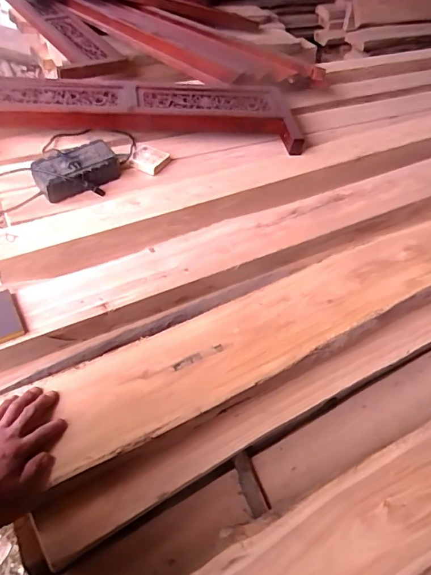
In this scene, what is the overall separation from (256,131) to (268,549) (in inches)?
44.89

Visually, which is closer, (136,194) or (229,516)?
(229,516)

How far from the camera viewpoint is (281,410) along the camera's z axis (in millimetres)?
771

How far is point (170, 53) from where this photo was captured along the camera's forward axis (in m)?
1.749

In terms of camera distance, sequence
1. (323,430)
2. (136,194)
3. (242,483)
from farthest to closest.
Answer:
(136,194), (323,430), (242,483)

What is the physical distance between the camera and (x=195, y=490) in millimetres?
746

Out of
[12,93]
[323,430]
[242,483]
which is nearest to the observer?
[242,483]

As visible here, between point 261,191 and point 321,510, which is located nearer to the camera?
point 321,510

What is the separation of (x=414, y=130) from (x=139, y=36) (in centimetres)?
121.3

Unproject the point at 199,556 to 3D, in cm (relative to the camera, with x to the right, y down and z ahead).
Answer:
(-2.5, 42.4, 68.5)

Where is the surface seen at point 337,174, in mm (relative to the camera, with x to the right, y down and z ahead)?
(367, -338, 1308)

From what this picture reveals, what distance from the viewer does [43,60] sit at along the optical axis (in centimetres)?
224.9

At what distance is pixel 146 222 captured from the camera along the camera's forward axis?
108.8 cm

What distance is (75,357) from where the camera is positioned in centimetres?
80.6

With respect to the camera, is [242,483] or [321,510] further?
[242,483]

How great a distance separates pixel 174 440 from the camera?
681 millimetres

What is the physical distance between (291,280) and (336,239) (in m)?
0.168

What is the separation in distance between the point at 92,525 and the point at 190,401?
0.717ft

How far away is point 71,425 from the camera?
2.153ft

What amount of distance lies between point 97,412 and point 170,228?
57.4 centimetres

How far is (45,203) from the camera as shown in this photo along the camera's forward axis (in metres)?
1.128

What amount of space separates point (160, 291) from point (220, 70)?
3.756ft

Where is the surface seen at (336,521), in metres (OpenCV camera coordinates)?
(0.184, 0.356, 0.661)
